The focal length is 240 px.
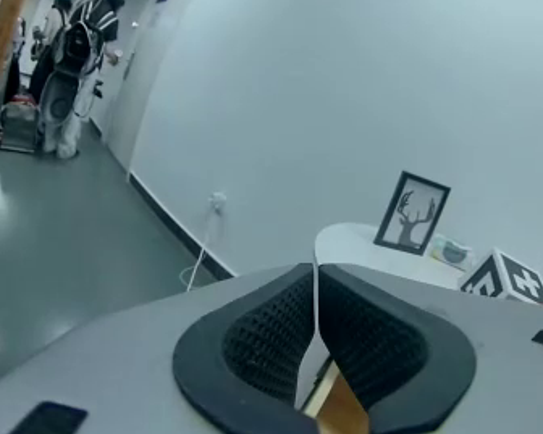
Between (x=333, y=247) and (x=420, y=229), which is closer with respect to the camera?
(x=333, y=247)

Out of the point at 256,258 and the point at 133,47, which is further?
the point at 133,47

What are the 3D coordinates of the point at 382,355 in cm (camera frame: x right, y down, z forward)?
(3.5, 4.9, 7.8)

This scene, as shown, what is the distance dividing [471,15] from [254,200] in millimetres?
1272

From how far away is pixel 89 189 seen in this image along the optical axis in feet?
5.515

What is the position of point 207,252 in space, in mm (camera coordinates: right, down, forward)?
(-371, 213, 1478)

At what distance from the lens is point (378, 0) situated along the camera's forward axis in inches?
27.95

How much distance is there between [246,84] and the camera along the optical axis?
1184 millimetres

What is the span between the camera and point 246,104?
1.198 metres

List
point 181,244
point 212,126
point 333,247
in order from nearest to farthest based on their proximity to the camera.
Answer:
point 333,247 < point 212,126 < point 181,244

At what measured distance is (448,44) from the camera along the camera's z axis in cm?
60.4

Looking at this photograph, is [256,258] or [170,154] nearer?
[256,258]

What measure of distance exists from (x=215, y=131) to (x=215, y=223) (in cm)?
52.6

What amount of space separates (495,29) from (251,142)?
1.202 meters

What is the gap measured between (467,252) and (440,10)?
0.915 meters

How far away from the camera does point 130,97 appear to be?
2.072m

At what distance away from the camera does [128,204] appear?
5.785 feet

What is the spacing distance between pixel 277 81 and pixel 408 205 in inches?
34.76

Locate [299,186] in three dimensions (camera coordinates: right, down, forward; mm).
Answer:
(123, -132, 1069)

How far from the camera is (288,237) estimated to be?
3.738 ft

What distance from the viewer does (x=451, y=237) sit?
2.427 ft

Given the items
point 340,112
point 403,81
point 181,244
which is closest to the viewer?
point 403,81

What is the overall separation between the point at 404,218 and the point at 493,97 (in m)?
0.579
